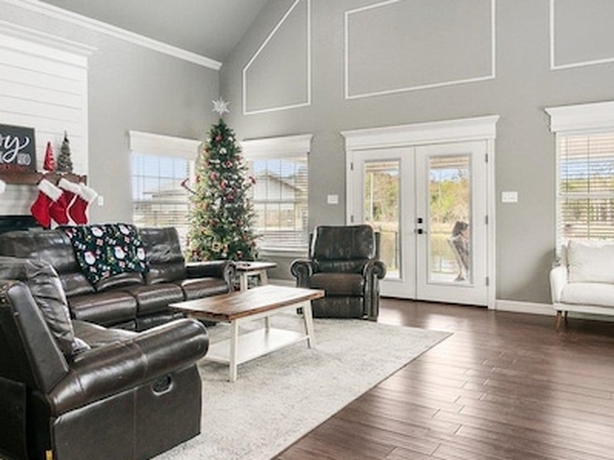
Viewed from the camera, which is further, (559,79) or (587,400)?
(559,79)

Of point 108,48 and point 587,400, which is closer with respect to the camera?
point 587,400

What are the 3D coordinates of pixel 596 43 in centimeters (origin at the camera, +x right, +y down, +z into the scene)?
(313, -201, 550)

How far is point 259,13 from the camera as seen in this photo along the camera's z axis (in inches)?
321

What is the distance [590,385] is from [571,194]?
282 centimetres

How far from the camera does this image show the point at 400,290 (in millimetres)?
6961

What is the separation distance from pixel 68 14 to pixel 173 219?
3.11 meters

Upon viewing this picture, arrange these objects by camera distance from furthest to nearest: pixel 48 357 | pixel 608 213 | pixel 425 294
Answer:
1. pixel 425 294
2. pixel 608 213
3. pixel 48 357

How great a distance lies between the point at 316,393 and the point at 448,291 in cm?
360

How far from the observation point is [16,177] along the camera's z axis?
5.63 metres

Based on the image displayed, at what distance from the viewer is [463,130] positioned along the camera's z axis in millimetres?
6355

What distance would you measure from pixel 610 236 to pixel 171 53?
253 inches

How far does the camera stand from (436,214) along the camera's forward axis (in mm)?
6650

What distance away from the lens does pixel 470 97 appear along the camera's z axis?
635 cm

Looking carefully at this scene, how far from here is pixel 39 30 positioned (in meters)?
6.12

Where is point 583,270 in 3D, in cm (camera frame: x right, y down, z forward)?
(290, 42, 539)

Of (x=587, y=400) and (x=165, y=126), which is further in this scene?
(x=165, y=126)

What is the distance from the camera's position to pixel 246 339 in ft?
14.4

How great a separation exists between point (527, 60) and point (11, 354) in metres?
5.91

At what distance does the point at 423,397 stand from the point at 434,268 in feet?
11.4

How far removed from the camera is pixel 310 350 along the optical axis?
4.43 metres

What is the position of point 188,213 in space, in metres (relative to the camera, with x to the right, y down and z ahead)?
(-1.86, -0.27, 8.10)

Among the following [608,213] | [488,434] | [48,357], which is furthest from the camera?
[608,213]
